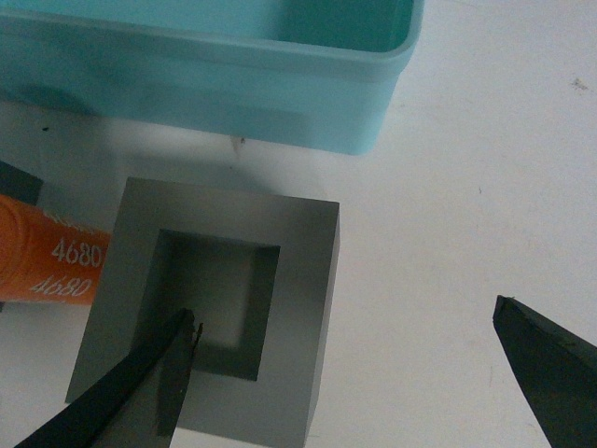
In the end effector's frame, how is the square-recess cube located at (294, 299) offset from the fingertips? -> 10 millimetres to the left, 23 millimetres down, 32 millimetres forward.
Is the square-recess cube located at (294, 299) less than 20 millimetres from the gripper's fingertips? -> No.
